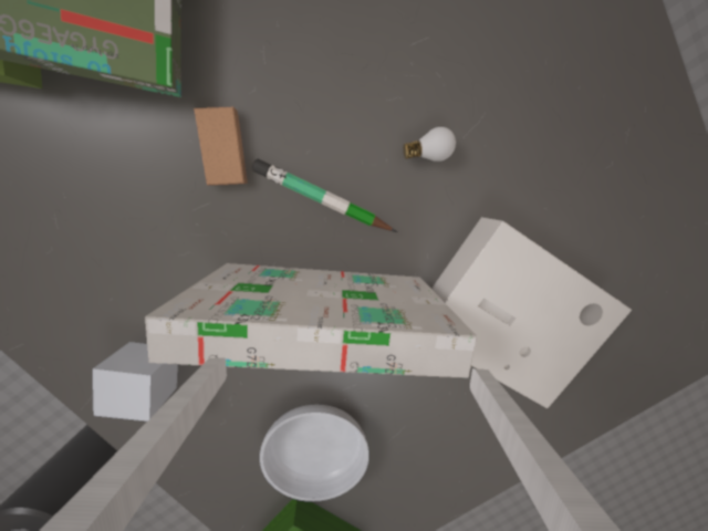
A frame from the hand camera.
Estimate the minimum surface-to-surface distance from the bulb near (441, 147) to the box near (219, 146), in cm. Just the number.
12.3
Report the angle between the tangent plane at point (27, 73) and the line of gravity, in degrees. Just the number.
0
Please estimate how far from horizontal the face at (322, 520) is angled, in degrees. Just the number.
90
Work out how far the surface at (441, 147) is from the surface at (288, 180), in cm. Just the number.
11.7
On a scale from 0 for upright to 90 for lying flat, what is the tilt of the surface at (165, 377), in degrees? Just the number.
0
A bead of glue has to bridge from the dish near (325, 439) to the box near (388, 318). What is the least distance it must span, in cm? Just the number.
9.9
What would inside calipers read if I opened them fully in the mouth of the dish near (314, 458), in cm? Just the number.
9.4
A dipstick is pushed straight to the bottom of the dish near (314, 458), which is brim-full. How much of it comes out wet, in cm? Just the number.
1.8
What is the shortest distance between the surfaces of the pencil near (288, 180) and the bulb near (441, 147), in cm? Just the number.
4.8
